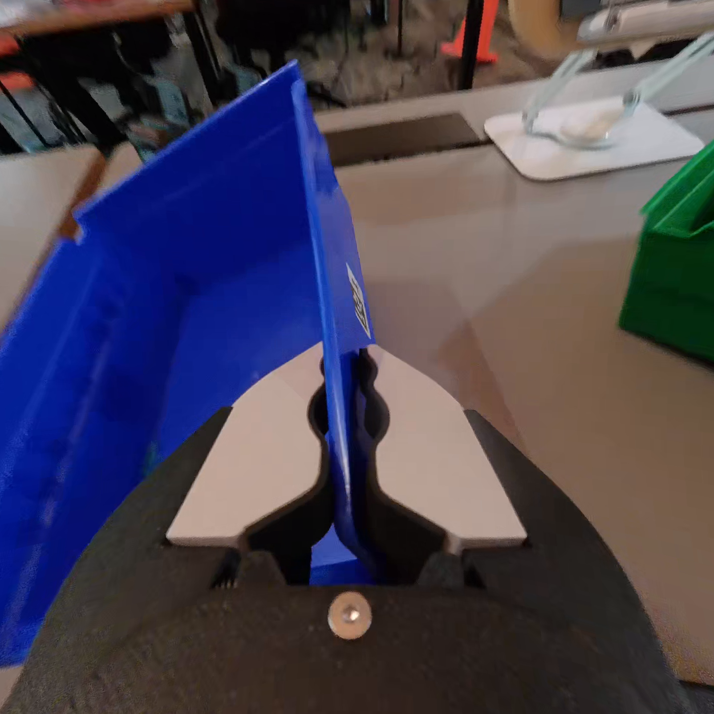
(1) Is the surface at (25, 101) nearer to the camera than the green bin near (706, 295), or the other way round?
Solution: green bin near (706, 295)
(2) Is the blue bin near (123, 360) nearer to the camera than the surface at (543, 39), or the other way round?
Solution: blue bin near (123, 360)
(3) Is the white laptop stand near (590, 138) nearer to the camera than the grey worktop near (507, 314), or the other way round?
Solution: grey worktop
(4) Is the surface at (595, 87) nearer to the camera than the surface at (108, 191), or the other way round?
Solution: surface at (108, 191)
